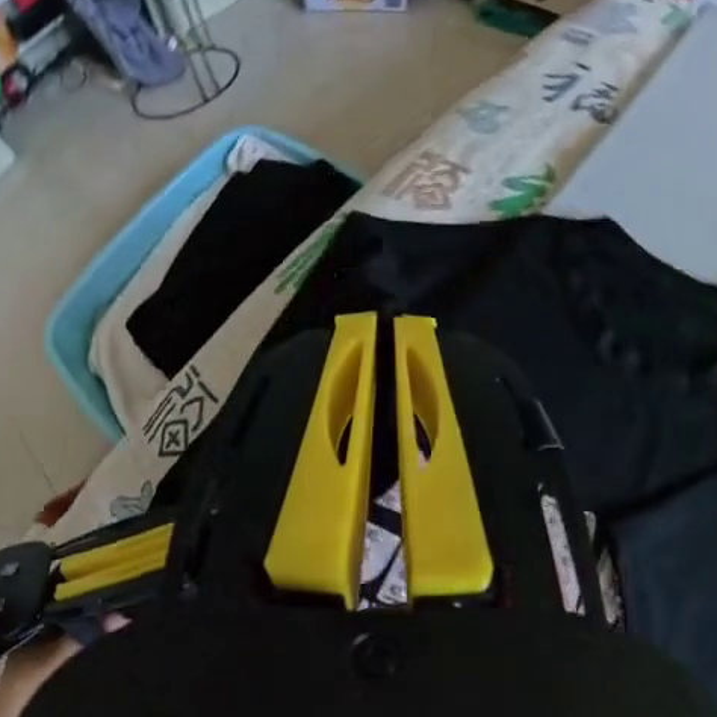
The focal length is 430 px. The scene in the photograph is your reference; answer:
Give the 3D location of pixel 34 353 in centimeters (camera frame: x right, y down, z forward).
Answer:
(-136.2, -0.3, 151.9)

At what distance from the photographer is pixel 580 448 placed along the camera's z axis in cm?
43.3

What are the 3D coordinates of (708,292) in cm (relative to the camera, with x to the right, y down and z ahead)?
(49.2, -8.6, 47.4)

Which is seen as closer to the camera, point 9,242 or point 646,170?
point 646,170

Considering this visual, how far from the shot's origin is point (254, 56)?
76.70 inches

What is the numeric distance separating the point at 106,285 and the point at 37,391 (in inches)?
31.27

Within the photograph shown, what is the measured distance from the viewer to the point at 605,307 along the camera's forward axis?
48.6 centimetres

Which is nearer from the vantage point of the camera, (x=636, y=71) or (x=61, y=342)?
(x=636, y=71)

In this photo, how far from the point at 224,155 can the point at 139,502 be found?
102.3 centimetres

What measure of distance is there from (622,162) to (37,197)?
2.54m

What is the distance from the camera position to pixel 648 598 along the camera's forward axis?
361 millimetres

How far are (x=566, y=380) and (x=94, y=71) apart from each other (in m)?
3.13

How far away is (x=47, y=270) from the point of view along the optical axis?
5.401ft

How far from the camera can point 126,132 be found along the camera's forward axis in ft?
6.13

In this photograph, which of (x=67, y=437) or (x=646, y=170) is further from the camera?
(x=67, y=437)

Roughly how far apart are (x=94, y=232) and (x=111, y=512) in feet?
5.45

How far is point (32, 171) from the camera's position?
189.8 cm

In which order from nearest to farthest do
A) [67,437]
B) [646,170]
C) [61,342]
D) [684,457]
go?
[684,457]
[646,170]
[61,342]
[67,437]

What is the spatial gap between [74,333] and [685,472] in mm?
1329

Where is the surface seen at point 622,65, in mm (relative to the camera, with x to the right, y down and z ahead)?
(576, -641, 693)

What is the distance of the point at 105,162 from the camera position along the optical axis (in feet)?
5.95

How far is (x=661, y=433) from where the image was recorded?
426 mm

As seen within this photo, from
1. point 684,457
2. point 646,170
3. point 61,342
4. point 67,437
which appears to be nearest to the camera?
point 684,457
